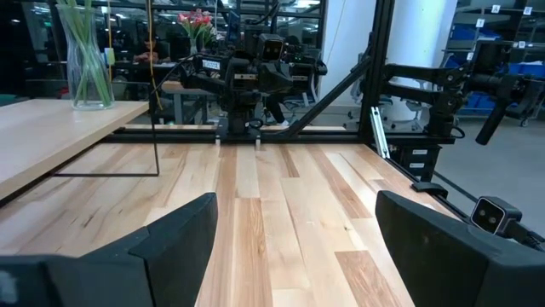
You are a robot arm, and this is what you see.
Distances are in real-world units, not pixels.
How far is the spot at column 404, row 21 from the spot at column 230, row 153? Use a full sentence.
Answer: Measured point to point, the spot at column 404, row 21 and the spot at column 230, row 153 are 3665 millimetres apart.
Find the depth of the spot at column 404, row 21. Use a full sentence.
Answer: The distance from the camera to the spot at column 404, row 21 is 3445 millimetres.
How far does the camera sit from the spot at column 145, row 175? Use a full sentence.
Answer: The z-distance from the camera to the spot at column 145, row 175 is 561 millimetres.
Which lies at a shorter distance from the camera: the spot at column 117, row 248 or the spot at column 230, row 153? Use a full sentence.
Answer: Depth-wise, of the spot at column 117, row 248 and the spot at column 230, row 153, the nearer is the spot at column 117, row 248.
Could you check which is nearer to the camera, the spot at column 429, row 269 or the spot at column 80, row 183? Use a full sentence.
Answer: In this photo, of the spot at column 429, row 269 and the spot at column 80, row 183, the one closer to the camera is the spot at column 429, row 269.
